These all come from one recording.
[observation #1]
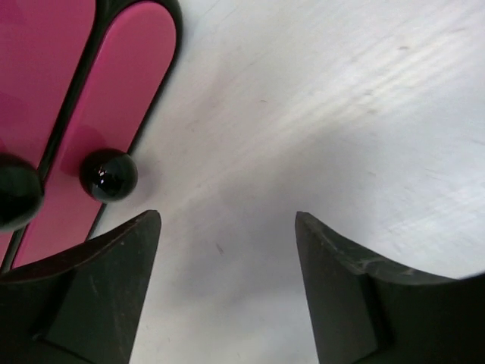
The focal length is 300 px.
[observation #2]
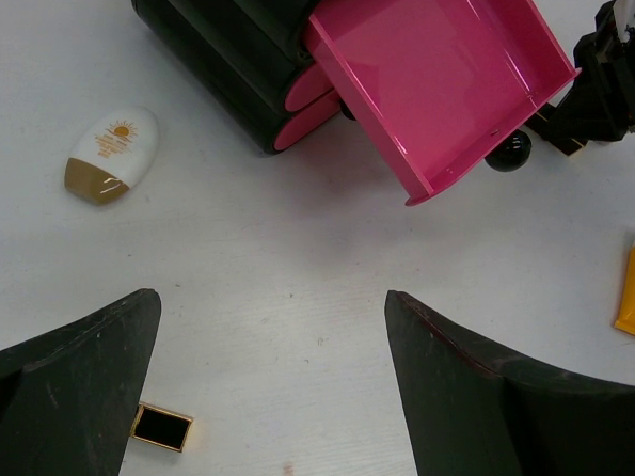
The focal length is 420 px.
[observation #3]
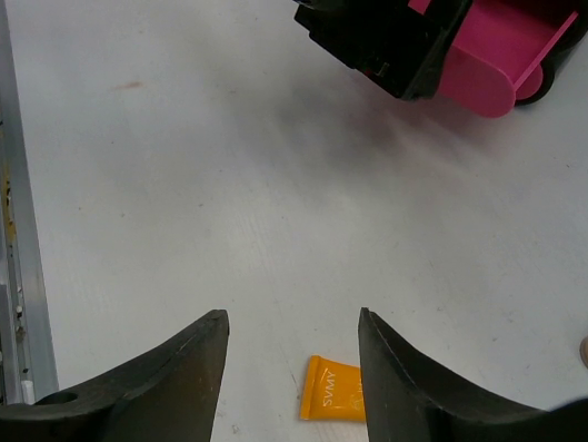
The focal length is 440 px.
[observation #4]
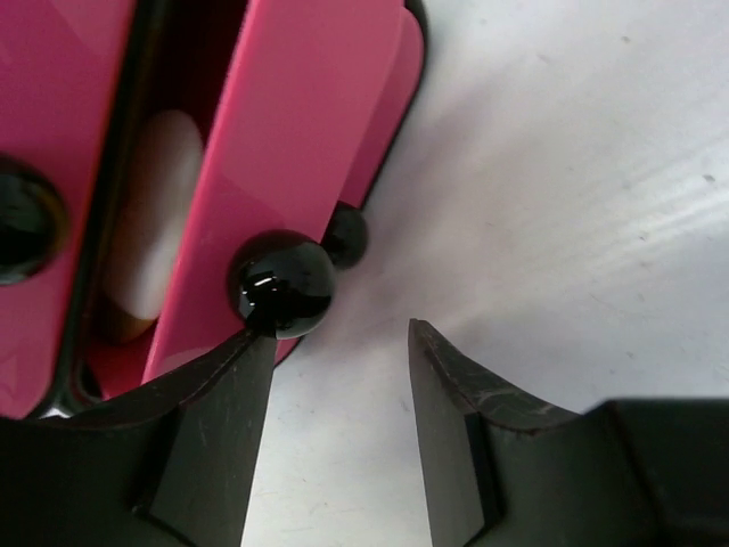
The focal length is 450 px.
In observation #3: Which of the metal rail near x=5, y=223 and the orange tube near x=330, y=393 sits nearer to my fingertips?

the orange tube

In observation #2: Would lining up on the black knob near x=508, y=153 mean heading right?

yes

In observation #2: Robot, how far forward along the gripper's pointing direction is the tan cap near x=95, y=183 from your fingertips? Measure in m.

0.18 m

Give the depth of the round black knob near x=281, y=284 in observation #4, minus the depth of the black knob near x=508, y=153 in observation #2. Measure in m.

-0.16 m

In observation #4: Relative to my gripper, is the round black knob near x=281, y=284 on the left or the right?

left

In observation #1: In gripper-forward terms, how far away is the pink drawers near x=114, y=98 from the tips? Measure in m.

0.05 m

